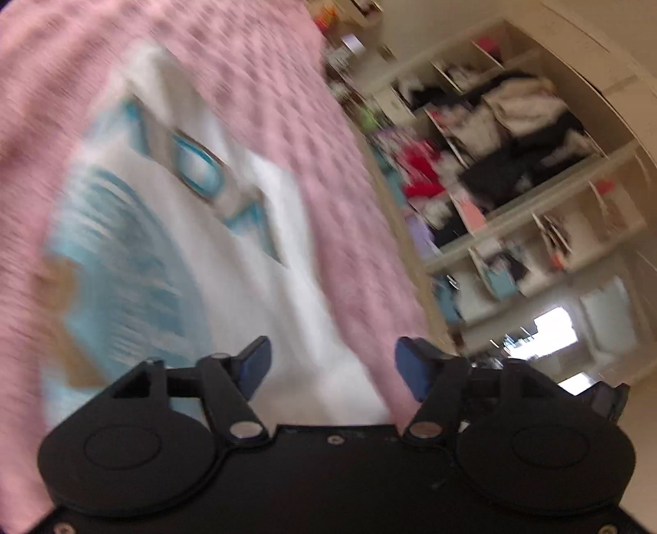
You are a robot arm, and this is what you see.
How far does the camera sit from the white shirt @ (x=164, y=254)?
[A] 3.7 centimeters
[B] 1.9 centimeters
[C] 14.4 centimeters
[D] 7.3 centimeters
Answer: [C]
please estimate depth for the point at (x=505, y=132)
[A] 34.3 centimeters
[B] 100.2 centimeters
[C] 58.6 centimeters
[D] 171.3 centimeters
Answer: [D]
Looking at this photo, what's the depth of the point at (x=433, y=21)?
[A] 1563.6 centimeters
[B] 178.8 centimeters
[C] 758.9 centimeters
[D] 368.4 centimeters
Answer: [B]
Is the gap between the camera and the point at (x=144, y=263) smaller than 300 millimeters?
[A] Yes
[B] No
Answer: [A]
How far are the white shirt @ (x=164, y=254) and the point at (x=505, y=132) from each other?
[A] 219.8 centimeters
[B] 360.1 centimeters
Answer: [A]
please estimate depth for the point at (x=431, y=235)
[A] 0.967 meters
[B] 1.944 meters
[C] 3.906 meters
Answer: [B]
